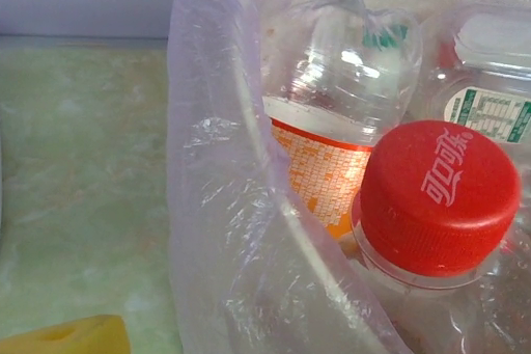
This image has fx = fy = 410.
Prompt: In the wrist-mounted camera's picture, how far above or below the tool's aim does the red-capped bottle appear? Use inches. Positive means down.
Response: -1.4

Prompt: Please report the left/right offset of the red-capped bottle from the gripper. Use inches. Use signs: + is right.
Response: 0.7

